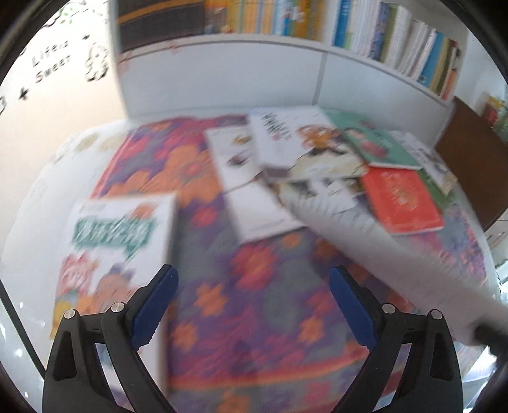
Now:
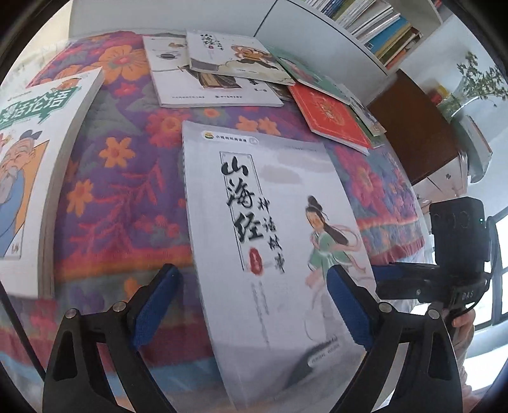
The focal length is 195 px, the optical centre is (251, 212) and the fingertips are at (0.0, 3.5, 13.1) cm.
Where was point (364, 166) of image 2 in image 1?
[436, 248]
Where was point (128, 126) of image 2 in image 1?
[215, 270]
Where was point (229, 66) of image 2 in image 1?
[301, 167]
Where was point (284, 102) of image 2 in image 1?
[359, 200]
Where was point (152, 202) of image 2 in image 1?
[248, 341]
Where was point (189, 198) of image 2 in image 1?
[278, 335]
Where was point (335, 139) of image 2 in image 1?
[409, 233]
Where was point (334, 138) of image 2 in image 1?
[409, 232]
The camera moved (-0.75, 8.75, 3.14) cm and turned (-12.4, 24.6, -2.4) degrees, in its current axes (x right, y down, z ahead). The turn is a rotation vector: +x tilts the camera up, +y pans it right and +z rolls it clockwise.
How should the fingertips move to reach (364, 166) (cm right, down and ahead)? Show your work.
In image 1: (436, 248)
Lens distortion: too large to triangulate
Estimated depth ≈ 28.3 cm
Right of the camera ≈ 18.9 cm
Down from the camera ≈ -7.6 cm
From the fingertips = (right, down, depth) - fingertips = (18.9, -7.6, 28.3) - (0.0, 3.5, 13.1) = (18.9, -11.1, 15.2) cm
If I closed now, would that point be between the fingertips? no
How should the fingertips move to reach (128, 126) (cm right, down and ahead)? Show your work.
In image 1: (215, 270)
Lens distortion: too large to triangulate
Estimated depth ≈ 12.8 cm
Right of the camera ≈ -10.3 cm
Down from the camera ≈ -7.2 cm
From the fingertips = (right, down, depth) - fingertips = (-10.3, -7.2, 12.8) - (0.0, 3.5, 13.1) = (-10.3, -10.7, -0.3) cm
If I closed now, would that point be between the fingertips? no
